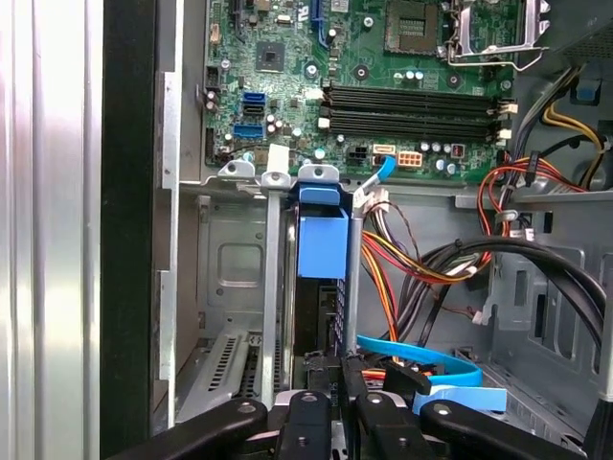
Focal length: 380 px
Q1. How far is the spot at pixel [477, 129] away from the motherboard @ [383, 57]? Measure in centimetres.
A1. 9.4 cm

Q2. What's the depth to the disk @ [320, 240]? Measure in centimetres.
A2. 16.2 cm

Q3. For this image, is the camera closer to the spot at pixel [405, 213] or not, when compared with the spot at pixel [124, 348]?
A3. No

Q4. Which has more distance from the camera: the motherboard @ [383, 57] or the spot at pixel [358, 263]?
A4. The motherboard @ [383, 57]

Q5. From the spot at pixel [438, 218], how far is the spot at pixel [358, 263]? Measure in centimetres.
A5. 17.2 cm

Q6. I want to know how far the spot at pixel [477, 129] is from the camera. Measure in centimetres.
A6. 30.1 cm

